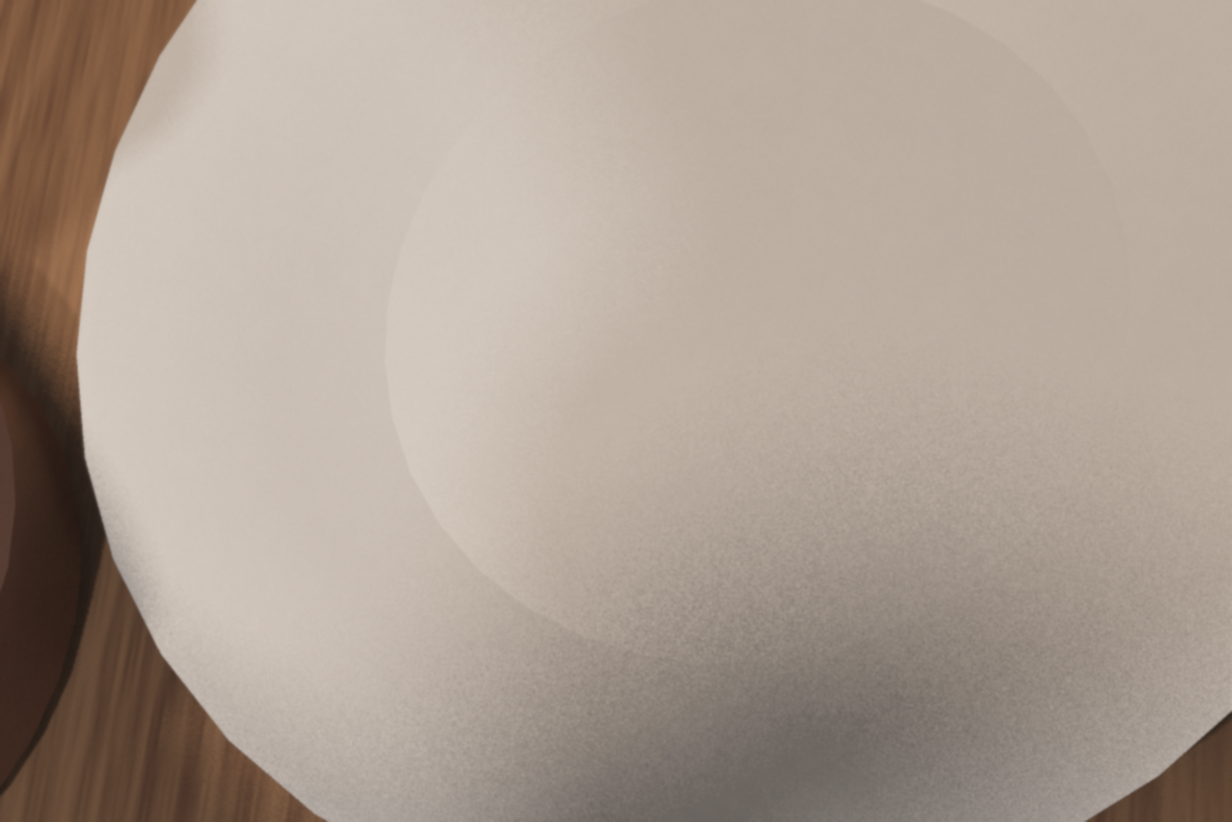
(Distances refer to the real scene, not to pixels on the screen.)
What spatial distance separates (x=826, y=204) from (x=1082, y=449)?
6.2 centimetres

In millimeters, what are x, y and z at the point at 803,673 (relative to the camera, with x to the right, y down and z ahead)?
(29, 41, 434)

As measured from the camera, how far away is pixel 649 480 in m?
0.454

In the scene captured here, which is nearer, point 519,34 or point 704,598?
point 704,598

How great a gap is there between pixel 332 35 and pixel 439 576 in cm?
10.0

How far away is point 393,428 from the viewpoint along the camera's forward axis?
0.468 m

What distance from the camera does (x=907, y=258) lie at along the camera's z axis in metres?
0.459

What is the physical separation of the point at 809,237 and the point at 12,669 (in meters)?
0.147

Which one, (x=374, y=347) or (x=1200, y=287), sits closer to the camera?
(x=1200, y=287)

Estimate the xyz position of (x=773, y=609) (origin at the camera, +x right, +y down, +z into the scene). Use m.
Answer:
(0.025, 0.031, 0.440)

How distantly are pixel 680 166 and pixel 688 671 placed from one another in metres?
0.090

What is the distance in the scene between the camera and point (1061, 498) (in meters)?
0.437

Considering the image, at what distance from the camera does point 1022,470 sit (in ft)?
1.445

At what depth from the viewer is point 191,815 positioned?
1.487ft

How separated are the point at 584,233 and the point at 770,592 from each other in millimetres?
73

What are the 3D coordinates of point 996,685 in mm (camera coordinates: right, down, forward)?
(57, 41, 420)

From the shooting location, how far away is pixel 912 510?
44.2 cm

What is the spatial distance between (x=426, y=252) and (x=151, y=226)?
0.047 meters

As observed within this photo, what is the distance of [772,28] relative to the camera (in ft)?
1.581

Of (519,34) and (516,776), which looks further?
(519,34)

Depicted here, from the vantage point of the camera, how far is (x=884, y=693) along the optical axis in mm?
427
